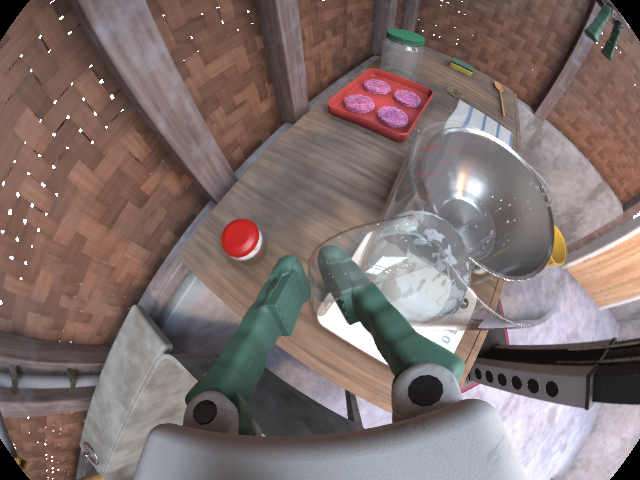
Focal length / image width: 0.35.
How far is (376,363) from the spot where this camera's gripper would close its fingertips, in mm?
247

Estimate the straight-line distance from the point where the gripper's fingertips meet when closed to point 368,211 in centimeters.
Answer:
27.3

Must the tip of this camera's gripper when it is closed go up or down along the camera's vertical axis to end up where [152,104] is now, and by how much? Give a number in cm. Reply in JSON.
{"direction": "up", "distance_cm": 19.7}

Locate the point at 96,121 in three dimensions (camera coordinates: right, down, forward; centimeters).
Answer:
(-31.4, -16.6, 17.4)

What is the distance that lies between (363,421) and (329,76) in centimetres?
149.5

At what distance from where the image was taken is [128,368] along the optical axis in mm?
257

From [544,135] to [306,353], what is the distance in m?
1.48

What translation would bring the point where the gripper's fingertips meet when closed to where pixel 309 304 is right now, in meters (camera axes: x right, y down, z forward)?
(-0.012, 0.079, 0.199)

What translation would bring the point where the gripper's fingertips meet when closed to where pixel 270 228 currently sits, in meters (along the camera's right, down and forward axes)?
(-0.081, -0.038, 0.248)

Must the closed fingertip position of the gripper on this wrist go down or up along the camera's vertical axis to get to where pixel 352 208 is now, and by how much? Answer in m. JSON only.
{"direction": "up", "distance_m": 0.073}

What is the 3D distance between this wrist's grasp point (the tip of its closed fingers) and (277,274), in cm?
2.5

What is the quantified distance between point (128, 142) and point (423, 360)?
16.77 inches

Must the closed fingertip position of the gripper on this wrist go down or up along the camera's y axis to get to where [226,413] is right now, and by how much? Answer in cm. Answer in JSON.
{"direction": "down", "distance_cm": 3.2}

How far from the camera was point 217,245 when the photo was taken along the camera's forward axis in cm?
37.6

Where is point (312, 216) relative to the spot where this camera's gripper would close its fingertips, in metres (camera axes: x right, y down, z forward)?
(-0.009, -0.059, 0.252)

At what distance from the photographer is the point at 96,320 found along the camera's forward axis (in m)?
0.30

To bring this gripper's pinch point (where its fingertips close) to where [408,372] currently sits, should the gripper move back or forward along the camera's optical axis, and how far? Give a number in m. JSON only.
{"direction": "back", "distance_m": 0.084}

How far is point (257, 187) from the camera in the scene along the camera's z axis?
0.41m

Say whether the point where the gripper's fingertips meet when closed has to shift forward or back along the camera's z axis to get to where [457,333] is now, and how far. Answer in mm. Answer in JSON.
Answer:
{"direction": "forward", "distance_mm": 150}

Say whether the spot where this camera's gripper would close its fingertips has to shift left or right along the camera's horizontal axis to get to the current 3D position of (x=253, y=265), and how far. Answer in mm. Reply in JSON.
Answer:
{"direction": "left", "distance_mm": 105}
